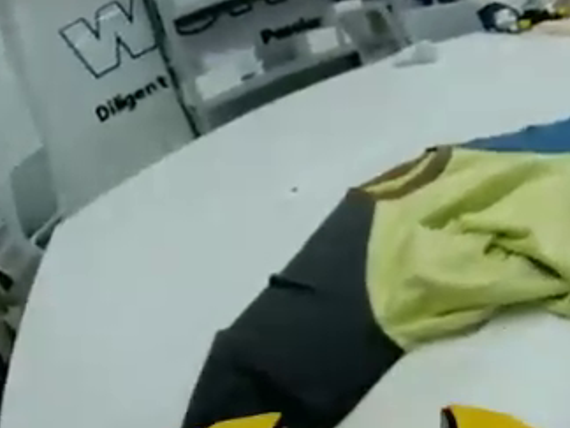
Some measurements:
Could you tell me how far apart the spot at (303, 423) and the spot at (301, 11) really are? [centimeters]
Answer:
295.2
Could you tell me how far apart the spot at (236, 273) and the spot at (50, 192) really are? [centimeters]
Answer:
184.4
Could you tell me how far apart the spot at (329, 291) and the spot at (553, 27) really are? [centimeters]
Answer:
133.0
